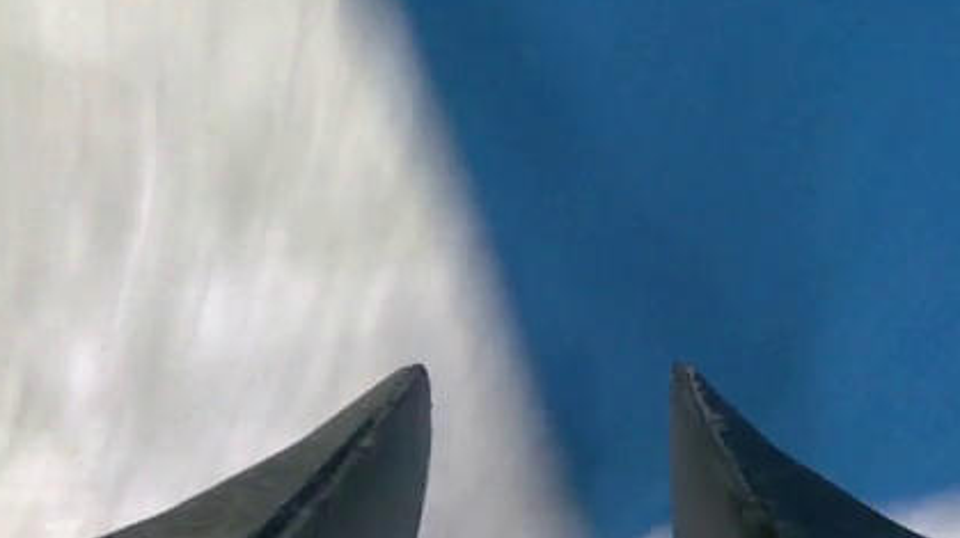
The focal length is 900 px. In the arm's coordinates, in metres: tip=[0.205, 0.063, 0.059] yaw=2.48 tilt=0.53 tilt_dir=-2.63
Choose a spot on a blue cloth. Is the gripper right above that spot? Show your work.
Blue cloth: at (858, 53)
Going straight down, the gripper lands at: (501, 268)
Error right in the picture ≈ 0.080 m
Error up in the picture ≈ 0.043 m
Picture right, in the arm's axes = (cos(yaw), sin(yaw)) = (cos(2.48), sin(2.48)) = (-0.789, 0.614)
Picture up, in the arm's axes = (-sin(yaw), cos(yaw)) = (-0.614, -0.789)
Move = error right × picture right + error up × picture up = 0.080 × (-0.789, 0.614) + 0.043 × (-0.614, -0.789) = (-0.090, 0.015) m
New position = tip + move = (0.205, 0.063) + (-0.090, 0.015) = (0.115, 0.078) m
Distance to move = √((-0.090)² + 0.015²) = 0.091 m
Lined up (within 0.02 m)? 0.091 ≥ 0.02, so no
